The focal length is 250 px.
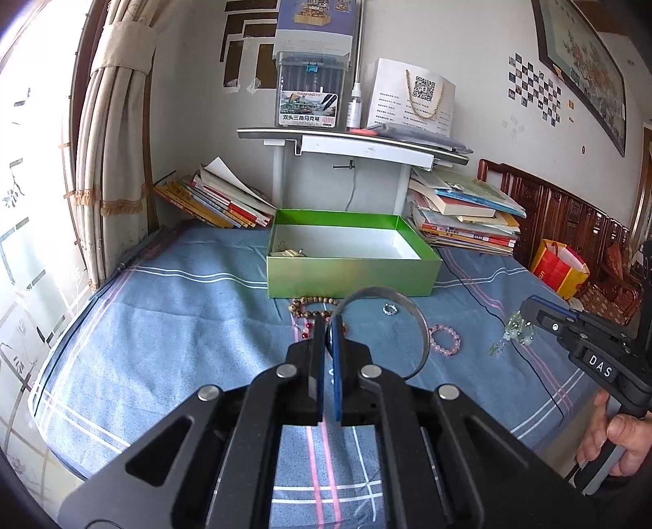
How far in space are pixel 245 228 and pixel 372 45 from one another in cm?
63.0

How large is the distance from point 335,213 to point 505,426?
0.491 meters

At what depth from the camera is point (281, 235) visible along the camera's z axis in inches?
19.98

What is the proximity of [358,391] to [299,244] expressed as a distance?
46.0 cm

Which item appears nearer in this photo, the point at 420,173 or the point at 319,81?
the point at 319,81

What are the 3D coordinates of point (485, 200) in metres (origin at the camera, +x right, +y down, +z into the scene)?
(0.387, -0.141, 0.507)

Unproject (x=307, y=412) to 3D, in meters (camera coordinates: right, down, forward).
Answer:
(-0.005, 0.044, 0.062)

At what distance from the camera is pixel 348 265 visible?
1.177ft

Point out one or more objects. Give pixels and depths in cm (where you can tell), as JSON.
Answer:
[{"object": "bed", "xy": [163, 326], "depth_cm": 28.7}, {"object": "dark metal bangle", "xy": [401, 309]}, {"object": "green box", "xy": [355, 269], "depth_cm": 36.4}]

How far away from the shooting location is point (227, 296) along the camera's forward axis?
35.6 centimetres

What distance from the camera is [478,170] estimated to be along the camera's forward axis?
734mm

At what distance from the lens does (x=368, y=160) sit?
2.262 ft

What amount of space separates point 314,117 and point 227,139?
0.279 metres

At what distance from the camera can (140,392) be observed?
0.192 metres

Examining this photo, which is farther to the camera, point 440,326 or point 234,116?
point 234,116

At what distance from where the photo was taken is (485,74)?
22.19 inches

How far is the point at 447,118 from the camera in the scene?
54.1 centimetres

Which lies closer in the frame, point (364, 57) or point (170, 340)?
point (170, 340)
